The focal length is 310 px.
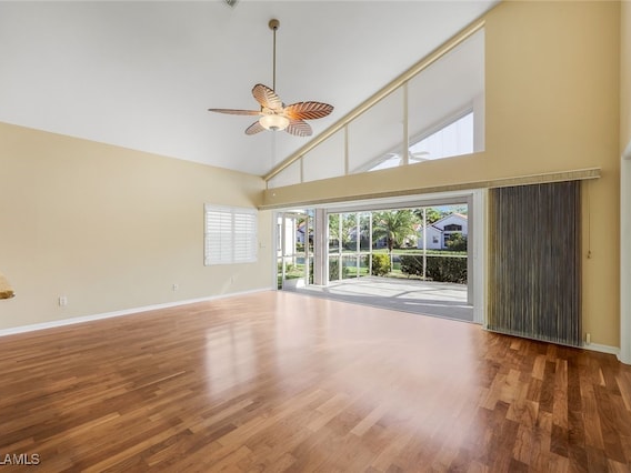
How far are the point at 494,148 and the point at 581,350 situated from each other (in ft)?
8.88

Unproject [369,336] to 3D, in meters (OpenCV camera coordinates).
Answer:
(0.72, 1.34, 4.14)

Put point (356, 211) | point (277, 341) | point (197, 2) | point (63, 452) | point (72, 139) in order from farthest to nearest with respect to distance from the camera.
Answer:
point (356, 211)
point (72, 139)
point (277, 341)
point (197, 2)
point (63, 452)

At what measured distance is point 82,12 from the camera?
10.2ft

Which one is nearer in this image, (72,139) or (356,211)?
(72,139)

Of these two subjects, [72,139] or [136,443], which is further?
[72,139]

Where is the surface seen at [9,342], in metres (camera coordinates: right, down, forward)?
(-3.84, 1.33, 3.96)

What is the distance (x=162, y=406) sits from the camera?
2.46 m

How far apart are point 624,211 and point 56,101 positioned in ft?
22.8

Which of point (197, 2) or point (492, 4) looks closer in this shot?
point (197, 2)

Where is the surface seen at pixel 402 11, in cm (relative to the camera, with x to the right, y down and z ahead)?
(109, -280, 388)

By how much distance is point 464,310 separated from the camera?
5646 mm

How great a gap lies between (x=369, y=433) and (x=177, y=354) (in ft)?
7.93

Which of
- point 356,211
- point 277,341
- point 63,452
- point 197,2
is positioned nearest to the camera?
point 63,452

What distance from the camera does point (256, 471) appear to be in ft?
5.85

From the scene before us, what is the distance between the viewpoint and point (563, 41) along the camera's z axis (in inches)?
148

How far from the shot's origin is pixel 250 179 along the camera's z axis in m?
7.49

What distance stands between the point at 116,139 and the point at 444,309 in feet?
21.0

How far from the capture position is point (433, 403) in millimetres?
2487

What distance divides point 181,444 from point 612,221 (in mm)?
4762

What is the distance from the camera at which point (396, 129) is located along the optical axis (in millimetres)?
5486

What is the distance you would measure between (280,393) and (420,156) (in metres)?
4.19

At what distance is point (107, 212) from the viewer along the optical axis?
5.21m
